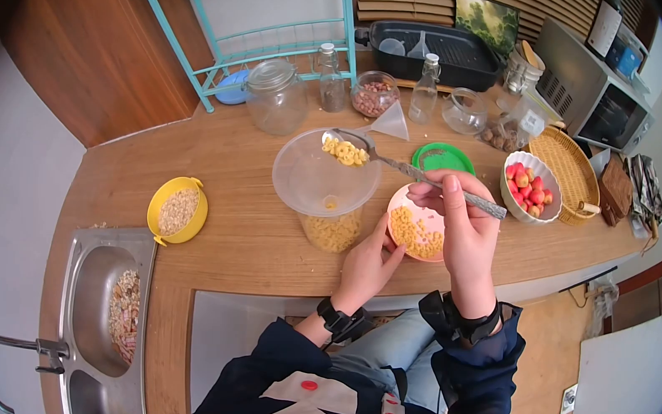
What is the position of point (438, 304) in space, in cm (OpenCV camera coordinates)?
(11.9, 10.6, 25.2)

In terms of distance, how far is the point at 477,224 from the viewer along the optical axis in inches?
7.58

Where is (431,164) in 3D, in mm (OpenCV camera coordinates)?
(202, -86, 485)

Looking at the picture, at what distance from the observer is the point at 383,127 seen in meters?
0.515

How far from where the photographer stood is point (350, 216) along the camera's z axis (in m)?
0.408

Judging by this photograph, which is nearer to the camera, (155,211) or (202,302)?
(155,211)

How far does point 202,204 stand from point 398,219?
0.347 m

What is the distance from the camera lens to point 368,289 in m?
0.349

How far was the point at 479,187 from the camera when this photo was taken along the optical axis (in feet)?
0.621

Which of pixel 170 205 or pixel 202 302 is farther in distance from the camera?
pixel 202 302

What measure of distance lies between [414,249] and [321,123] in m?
0.344

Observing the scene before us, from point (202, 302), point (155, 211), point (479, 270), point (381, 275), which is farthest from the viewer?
point (202, 302)

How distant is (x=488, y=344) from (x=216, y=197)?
0.513m

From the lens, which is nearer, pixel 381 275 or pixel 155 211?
pixel 381 275

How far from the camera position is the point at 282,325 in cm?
37.0

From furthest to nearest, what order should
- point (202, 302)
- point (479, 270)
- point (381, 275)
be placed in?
point (202, 302) > point (381, 275) > point (479, 270)

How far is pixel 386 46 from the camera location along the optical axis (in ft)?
1.637

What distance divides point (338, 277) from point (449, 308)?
189 mm

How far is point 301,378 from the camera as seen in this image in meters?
0.270

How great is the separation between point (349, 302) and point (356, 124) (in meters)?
0.378

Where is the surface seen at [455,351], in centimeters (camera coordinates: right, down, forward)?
(14.5, 16.4, 23.6)

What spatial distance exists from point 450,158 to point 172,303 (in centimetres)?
61.2

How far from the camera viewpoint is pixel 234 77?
0.557m
